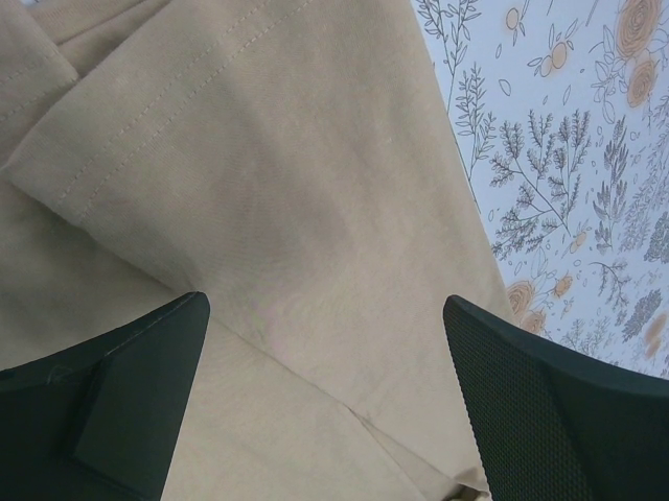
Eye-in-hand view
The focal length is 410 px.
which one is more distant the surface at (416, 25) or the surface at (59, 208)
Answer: The surface at (416, 25) is further away.
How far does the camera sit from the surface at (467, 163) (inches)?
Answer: Around 8.2 in.
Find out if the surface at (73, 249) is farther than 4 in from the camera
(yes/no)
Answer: Yes.
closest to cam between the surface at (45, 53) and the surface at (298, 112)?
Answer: The surface at (45, 53), by the look of it.
